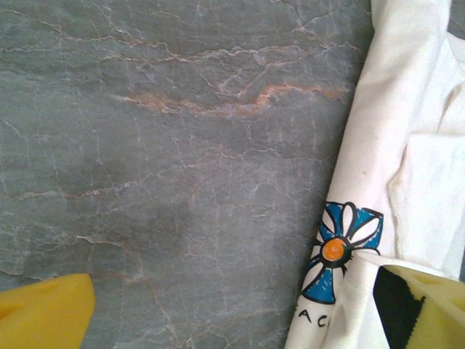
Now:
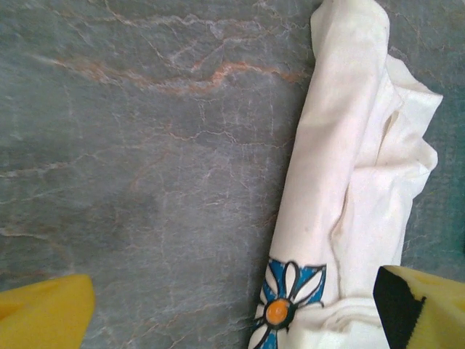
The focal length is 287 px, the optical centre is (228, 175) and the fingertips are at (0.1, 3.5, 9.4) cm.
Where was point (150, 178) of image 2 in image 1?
[204, 193]
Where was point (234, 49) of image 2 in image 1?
[276, 73]
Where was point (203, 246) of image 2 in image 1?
[252, 255]
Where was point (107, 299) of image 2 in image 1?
[170, 301]
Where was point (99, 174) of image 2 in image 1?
[162, 190]
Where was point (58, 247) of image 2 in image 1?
[130, 253]
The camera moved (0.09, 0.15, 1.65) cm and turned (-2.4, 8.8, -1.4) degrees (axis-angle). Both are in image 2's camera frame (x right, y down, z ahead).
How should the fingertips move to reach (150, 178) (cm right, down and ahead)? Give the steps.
Match in image 1: (204, 193)
Lens distortion: small
Corrected for the turn = (204, 193) rotated by (2.4, -8.8, 1.4) degrees = (158, 180)
Disparity in x = 158 - 150 = 8 px, too small to triangulate
Estimated depth: about 16.0 cm
Right of the camera = (x - centre x) * depth / focal length = (150 - 228) * 16.0 / 287 = -4.3 cm
Down from the camera = (y - centre y) * depth / focal length = (178 - 175) * 16.0 / 287 = 0.2 cm
From the fingertips = (right, down, depth) - fingertips = (-4.3, 0.2, 16.0) - (0.1, 3.5, 9.4) = (-4.4, -3.3, 6.6) cm
Is that point where the fingertips would close? no
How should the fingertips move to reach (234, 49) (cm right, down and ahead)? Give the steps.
Match in image 1: (276, 73)
Lens distortion: small
Corrected for the turn = (276, 73) rotated by (2.4, -8.8, 1.4) degrees = (234, 61)
Disparity in y = 61 - 49 = 12 px
Pixels from centre = 61 - 175 = -114 px
Depth = (focal length * move down - pixels from centre * move ahead) / disparity = (287 * 0.15 - (-114) * 1.65) / 12 = (43.05 - (-188.1)) / 12 = 231.15 / 12 = 19.3 cm
Right of the camera = (x - centre x) * depth / focal length = (234 - 228) * 19.3 / 287 = 0.4 cm
Down from the camera = (y - centre y) * depth / focal length = (49 - 175) * 19.3 / 287 = -8.5 cm
From the fingertips = (right, down, depth) - fingertips = (0.4, -8.5, 19.3) - (0.1, 3.5, 9.4) = (0.3, -12.0, 9.9) cm
Is that point where the fingertips would close? no
